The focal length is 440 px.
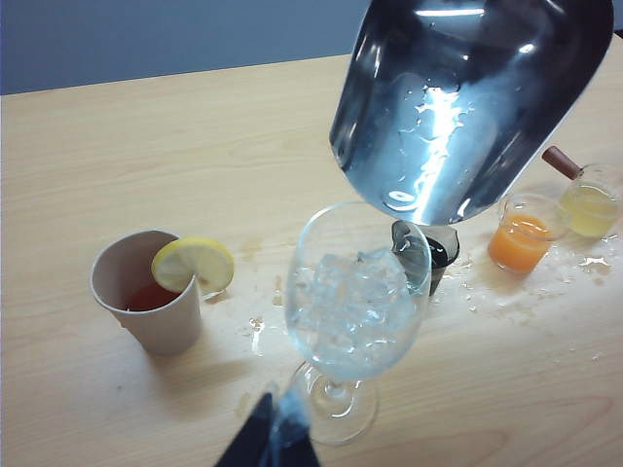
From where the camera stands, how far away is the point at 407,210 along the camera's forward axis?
0.704ft

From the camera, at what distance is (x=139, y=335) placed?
0.34 meters

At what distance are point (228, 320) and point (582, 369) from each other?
31.9 centimetres

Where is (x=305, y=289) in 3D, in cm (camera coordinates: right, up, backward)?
(-0.8, -2.8, -22.8)

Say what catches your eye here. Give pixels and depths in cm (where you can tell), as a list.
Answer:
- lemon slice (196, 266): 32.6 cm
- ice scoop (467, 97)
- goblet (355, 303): 23.2 cm

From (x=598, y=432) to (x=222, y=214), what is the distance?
0.40 meters

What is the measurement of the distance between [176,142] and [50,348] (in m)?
0.28

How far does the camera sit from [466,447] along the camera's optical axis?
0.35 metres

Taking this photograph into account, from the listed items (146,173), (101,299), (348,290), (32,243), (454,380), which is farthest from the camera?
(146,173)

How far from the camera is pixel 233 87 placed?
0.64 meters

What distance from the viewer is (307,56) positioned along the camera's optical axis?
0.69 meters

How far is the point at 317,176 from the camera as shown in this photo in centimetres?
53.2

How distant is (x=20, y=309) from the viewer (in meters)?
0.40

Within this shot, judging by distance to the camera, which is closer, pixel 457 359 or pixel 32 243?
pixel 457 359

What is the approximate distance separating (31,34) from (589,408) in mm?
739

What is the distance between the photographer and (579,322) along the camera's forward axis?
421 mm

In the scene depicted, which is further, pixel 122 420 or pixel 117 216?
pixel 117 216

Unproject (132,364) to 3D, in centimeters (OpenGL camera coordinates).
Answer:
(-15.8, -11.0, -37.7)
